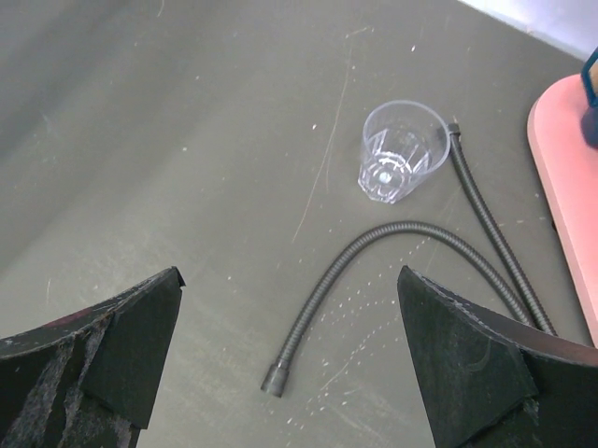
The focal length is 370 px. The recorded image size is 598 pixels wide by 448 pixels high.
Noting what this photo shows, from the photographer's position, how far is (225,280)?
0.393m

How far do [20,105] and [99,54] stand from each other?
0.119m

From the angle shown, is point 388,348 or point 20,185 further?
point 20,185

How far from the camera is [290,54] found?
491mm

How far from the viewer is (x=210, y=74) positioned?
0.479 m

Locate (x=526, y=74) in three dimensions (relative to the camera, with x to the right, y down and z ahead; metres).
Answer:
(0.307, -0.207, 0.488)

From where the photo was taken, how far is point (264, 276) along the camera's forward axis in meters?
0.395

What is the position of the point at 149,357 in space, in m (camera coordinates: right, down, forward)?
(-0.048, 0.042, 0.116)

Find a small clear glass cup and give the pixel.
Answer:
[396,162]

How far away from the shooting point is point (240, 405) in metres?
0.354

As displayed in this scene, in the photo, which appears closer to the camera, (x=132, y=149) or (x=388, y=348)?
(x=388, y=348)

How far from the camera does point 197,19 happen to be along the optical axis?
1.671 ft

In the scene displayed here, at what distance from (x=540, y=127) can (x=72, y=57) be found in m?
0.604

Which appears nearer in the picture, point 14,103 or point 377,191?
point 377,191

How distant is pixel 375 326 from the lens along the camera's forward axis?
1.244 ft

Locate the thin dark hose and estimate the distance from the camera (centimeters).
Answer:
(410,226), 40.7 centimeters

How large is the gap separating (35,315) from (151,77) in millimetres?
315

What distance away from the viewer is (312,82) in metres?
0.477

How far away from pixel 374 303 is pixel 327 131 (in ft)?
0.707
